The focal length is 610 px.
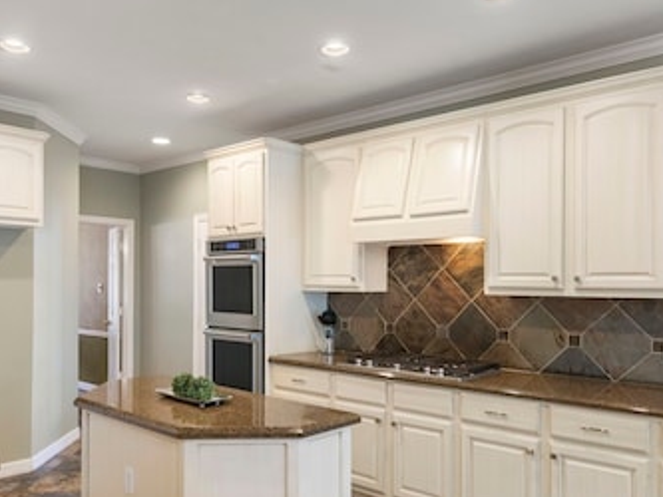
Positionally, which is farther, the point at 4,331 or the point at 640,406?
the point at 4,331

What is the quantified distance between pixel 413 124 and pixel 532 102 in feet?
2.52

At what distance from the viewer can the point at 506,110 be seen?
11.3ft

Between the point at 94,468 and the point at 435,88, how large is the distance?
9.69 feet

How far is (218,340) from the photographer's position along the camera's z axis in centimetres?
454

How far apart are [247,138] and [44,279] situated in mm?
2001

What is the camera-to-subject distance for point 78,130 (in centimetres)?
485

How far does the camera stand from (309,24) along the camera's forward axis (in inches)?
118

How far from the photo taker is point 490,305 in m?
3.79

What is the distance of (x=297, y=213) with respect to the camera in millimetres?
4484

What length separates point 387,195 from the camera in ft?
12.9

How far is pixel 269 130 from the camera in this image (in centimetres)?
503

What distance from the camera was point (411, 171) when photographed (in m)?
3.85

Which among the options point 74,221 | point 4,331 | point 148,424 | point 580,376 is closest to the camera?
point 148,424

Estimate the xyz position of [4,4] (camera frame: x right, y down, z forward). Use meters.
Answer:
(-1.46, -1.09, 2.73)

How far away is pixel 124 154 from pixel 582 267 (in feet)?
13.9

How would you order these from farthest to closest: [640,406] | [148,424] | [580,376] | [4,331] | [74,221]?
[74,221]
[4,331]
[580,376]
[640,406]
[148,424]

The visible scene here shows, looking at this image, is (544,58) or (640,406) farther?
(544,58)

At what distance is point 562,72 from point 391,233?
4.40 feet

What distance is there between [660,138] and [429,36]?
3.96ft

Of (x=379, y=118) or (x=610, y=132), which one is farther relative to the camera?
(x=379, y=118)

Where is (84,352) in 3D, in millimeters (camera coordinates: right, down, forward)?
(-3015, 1280, 7235)

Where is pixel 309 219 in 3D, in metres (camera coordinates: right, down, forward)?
(-0.16, -0.20, 4.44)
